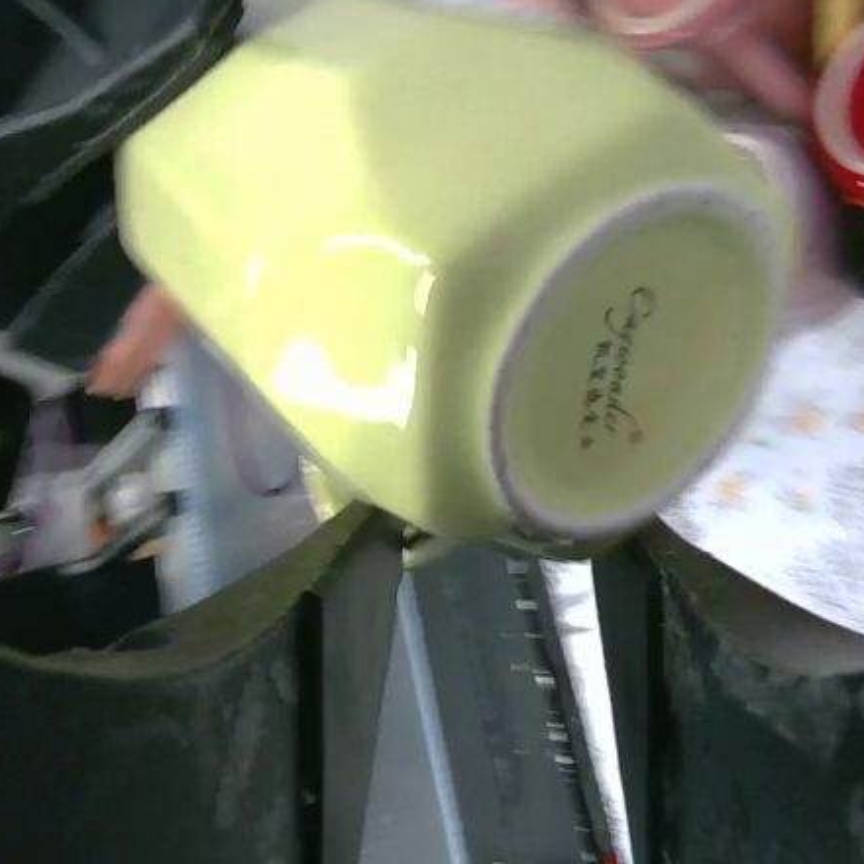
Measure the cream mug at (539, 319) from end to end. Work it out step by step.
Real size ~ 9.2 cm
Edges: (244, 46), (702, 470)
Size in pixels = sqrt((702 - 244)**2 + (470 - 46)**2) = 624 px
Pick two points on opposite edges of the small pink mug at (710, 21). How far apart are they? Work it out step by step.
Real size ~ 9.4 cm
Edges: (597, 21), (810, 21)
Size in pixels = 810 - 597 = 213 px
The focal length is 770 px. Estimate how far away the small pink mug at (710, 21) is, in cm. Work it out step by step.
Distance from the camera = focal length * real size / size in pixels = 770 * 9.4 / 213 = 34.0 cm
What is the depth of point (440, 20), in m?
0.09
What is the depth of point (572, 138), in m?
0.08
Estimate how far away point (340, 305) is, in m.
0.09
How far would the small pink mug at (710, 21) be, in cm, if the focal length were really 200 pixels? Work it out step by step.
Distance from the camera = focal length * real size / size in pixels = 200 * 9.4 / 213 = 8.8 cm
